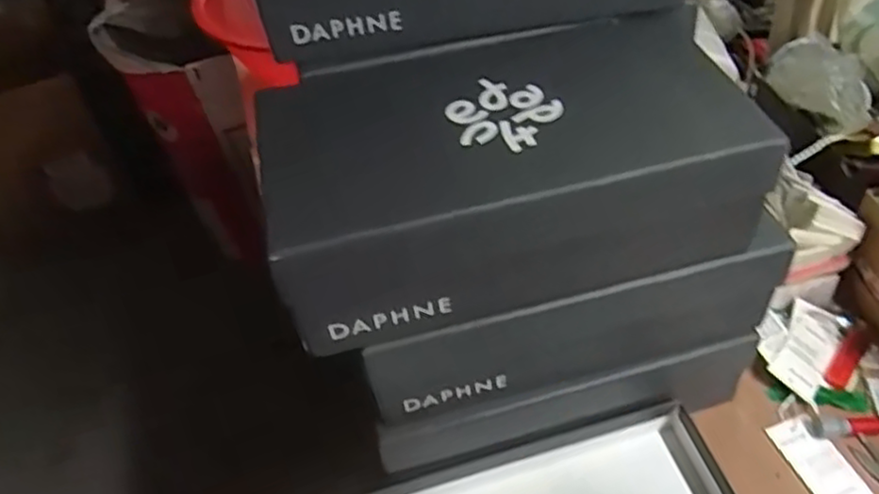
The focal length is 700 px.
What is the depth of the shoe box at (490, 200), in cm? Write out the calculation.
Opposite edges: (269, 260), (786, 137)
Actual size ~ 36.0 cm
Size in the image = sqrt((786 - 269)**2 + (260 - 137)**2) = 531 px
Depth = focal length * actual size / size in the image = 700 * 36.0 / 531 = 47.5 cm
